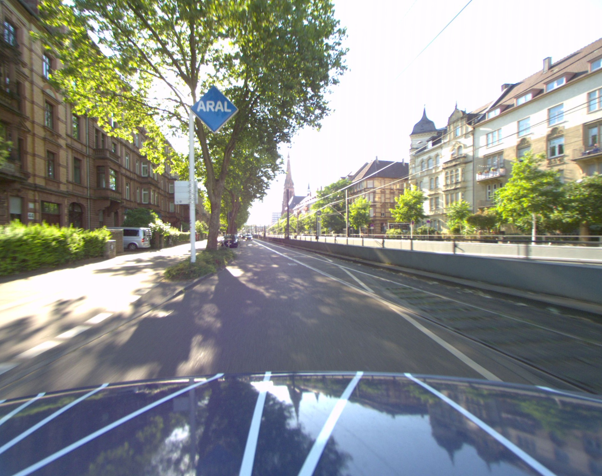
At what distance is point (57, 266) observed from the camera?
992 cm

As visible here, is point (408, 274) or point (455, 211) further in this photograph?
point (455, 211)

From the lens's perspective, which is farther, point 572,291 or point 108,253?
point 108,253

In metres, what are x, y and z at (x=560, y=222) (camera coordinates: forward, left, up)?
(25.87, -21.61, 1.37)

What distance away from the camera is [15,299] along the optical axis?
5.96 metres

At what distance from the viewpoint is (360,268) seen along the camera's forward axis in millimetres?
12746

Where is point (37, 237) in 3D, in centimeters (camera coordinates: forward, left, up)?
(884, 975, 2)

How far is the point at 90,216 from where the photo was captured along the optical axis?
22181 millimetres

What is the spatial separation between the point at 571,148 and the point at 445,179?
611 inches

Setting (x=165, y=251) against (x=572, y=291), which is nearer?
(x=572, y=291)

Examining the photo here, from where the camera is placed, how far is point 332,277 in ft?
33.5

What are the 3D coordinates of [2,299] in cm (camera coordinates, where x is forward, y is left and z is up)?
(580, 736, -152)

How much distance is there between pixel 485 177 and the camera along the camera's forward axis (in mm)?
38799

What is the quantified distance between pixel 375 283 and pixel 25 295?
9.95 m

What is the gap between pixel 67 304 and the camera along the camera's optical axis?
19.0 feet

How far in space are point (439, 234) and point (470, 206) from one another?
22.5ft

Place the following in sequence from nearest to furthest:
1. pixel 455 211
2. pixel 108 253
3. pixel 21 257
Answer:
pixel 21 257 → pixel 108 253 → pixel 455 211

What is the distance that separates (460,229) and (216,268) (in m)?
35.2

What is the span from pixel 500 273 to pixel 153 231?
24373 mm

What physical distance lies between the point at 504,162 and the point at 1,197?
48.5 metres

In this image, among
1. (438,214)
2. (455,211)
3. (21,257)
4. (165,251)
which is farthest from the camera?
(438,214)

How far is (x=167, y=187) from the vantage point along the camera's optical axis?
4940 cm

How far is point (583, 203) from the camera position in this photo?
2348 centimetres
